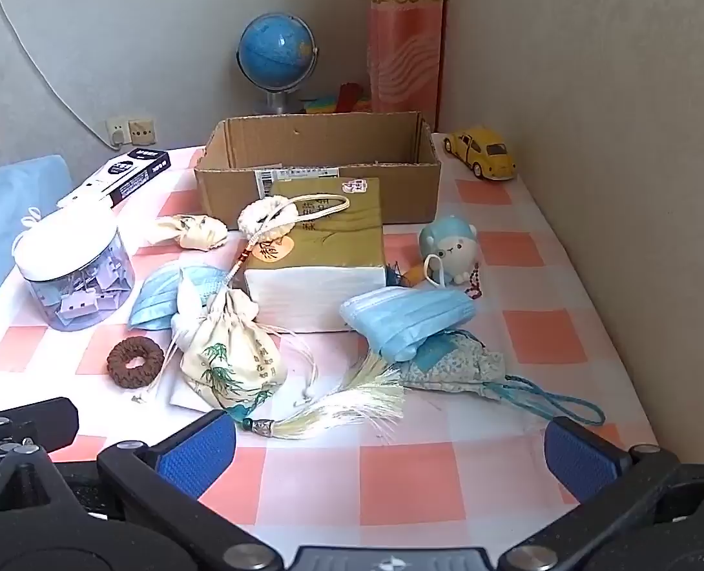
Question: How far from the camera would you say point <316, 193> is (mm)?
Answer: 387 millimetres.

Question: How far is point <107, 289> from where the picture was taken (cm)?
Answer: 37.0 centimetres.

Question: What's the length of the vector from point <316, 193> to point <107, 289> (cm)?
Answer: 19.4 centimetres.

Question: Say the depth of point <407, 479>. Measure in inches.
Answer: 10.0 inches.

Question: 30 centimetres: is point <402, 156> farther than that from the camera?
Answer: Yes.

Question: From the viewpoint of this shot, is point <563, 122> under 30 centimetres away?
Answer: No.

